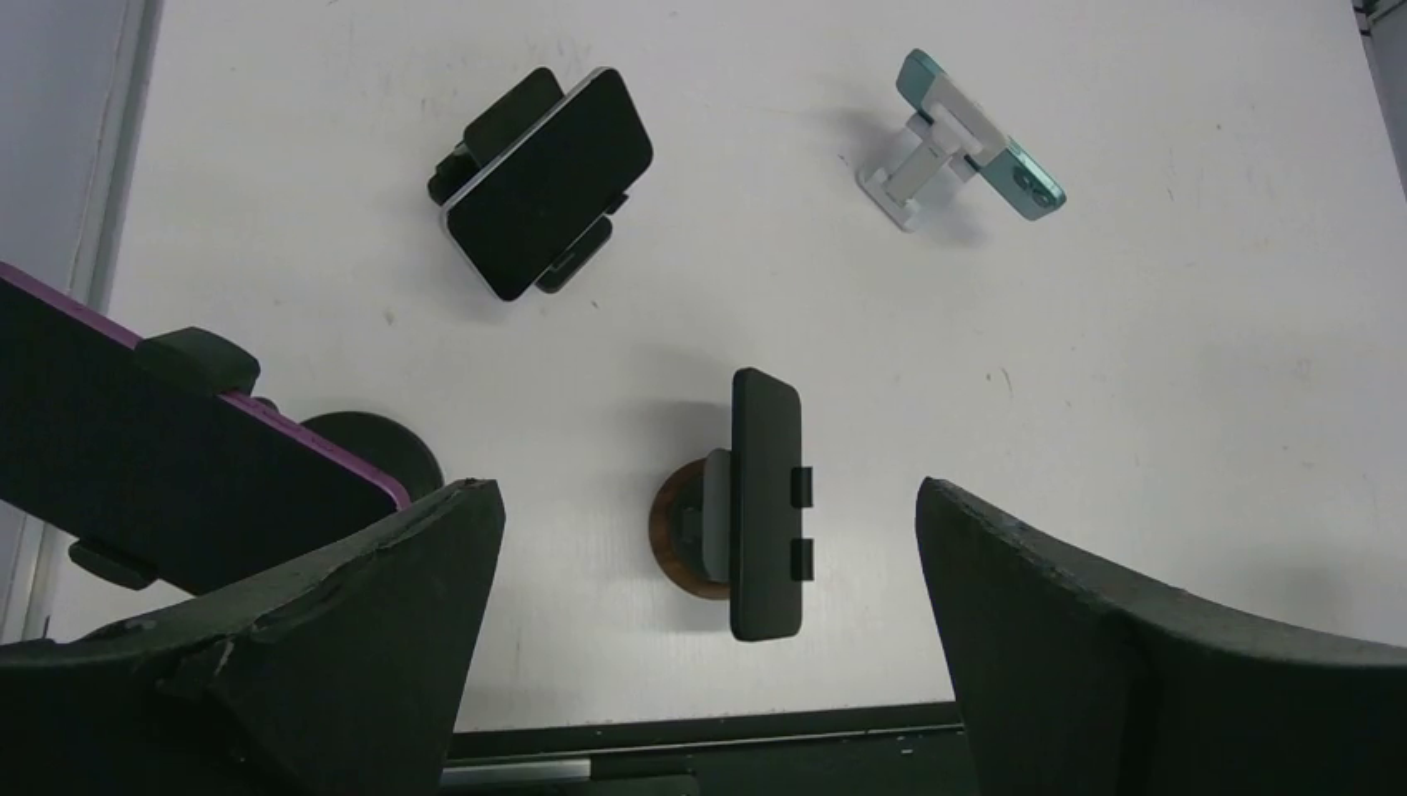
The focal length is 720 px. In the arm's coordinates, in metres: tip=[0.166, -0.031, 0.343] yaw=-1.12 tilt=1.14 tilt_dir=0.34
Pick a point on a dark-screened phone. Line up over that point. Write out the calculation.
Dark-screened phone: at (555, 184)
Where the gripper would land: (589, 560)
Gap right in the image ~ -0.036 m
Gap up in the image ~ 0.213 m
Image right, in the arm's axes = (cos(yaw), sin(yaw)) = (cos(-1.12), sin(-1.12)) = (0.436, -0.900)
Image up, in the arm's axes = (-sin(yaw), cos(yaw)) = (0.900, 0.436)
Move = gap right * image right + gap up * image up = -0.036 * (0.436, -0.900) + 0.213 * (0.900, 0.436) = (0.176, 0.125) m
New position = tip + move = (0.166, -0.031) + (0.176, 0.125) = (0.342, 0.094) m
Length of the move = sqrt(0.176**2 + 0.125**2) = 0.216 m
Already lined up (within 0.02 m)? 0.216 >= 0.02, so no
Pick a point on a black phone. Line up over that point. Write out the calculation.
Black phone: at (769, 499)
Where the gripper would land: (589, 560)
Gap right in the image ~ 0.093 m
Gap up in the image ~ 0.032 m
Image right, in the arm's axes = (cos(yaw), sin(yaw)) = (cos(-1.12), sin(-1.12)) = (0.436, -0.900)
Image up, in the arm's axes = (-sin(yaw), cos(yaw)) = (0.900, 0.436)
Move = gap right * image right + gap up * image up = 0.093 * (0.436, -0.900) + 0.032 * (0.900, 0.436) = (0.069, -0.070) m
New position = tip + move = (0.166, -0.031) + (0.069, -0.070) = (0.235, -0.101) m
Length of the move = sqrt(0.069**2 + (-0.070)**2) = 0.098 m
Already lined up (within 0.02 m)? 0.098 >= 0.02, so no
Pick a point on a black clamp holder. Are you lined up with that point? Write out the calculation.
Black clamp holder: at (500, 125)
Where the gripper would land: (589, 560)
Gap right in the image ~ -0.067 m
Gap up in the image ~ 0.230 m
Image right, in the arm's axes = (cos(yaw), sin(yaw)) = (cos(-1.12), sin(-1.12)) = (0.436, -0.900)
Image up, in the arm's axes = (-sin(yaw), cos(yaw)) = (0.900, 0.436)
Move = gap right * image right + gap up * image up = -0.067 * (0.436, -0.900) + 0.230 * (0.900, 0.436) = (0.178, 0.161) m
New position = tip + move = (0.166, -0.031) + (0.178, 0.161) = (0.344, 0.130) m
Length of the move = sqrt(0.178**2 + 0.161**2) = 0.240 m
Lined up (within 0.02 m)? 0.240 >= 0.02, so no
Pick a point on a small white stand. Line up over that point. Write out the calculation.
Small white stand: at (911, 166)
Where the gripper would land: (589, 560)
Gap right in the image ~ 0.212 m
Gap up in the image ~ 0.276 m
Image right, in the arm's axes = (cos(yaw), sin(yaw)) = (cos(-1.12), sin(-1.12)) = (0.436, -0.900)
Image up, in the arm's axes = (-sin(yaw), cos(yaw)) = (0.900, 0.436)
Move = gap right * image right + gap up * image up = 0.212 * (0.436, -0.900) + 0.276 * (0.900, 0.436) = (0.341, -0.070) m
New position = tip + move = (0.166, -0.031) + (0.341, -0.070) = (0.507, -0.101) m
Length of the move = sqrt(0.341**2 + (-0.070)**2) = 0.348 m
Already lined up (within 0.02 m)? 0.348 >= 0.02, so no
